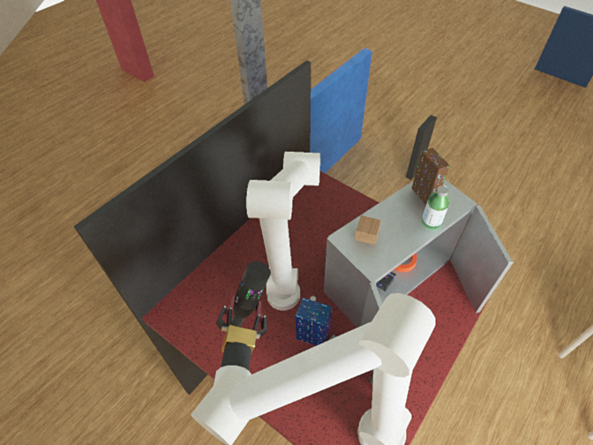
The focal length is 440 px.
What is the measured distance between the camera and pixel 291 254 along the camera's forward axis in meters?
1.62

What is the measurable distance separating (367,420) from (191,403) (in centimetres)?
118.5

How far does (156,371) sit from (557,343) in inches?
80.36

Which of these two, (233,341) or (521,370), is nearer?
(233,341)

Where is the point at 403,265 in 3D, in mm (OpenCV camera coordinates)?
(383, 153, 1534)

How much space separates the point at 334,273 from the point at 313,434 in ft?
1.53

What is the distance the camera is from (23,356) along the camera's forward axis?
223.5 cm

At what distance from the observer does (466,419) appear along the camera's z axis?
1982mm

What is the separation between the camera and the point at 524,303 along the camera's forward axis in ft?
7.69

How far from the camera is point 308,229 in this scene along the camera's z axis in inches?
66.73

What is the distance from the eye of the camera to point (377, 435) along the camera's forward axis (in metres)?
1.10

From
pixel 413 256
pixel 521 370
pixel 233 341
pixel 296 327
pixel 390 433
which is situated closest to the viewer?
pixel 233 341

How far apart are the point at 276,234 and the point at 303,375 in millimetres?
381

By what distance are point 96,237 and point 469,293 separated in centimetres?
117.6

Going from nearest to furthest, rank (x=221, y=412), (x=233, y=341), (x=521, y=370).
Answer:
(x=221, y=412) < (x=233, y=341) < (x=521, y=370)

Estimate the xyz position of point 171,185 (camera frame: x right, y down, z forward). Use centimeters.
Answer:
(-35.6, -10.5, 127.5)

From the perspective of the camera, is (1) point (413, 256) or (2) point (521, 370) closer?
(1) point (413, 256)

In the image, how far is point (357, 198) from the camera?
1.79 meters

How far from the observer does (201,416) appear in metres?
0.85

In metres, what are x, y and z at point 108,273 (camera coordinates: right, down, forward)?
(-0.520, 0.141, 1.244)

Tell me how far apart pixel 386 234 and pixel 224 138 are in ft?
1.89

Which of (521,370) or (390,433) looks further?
(521,370)

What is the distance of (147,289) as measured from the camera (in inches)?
56.13
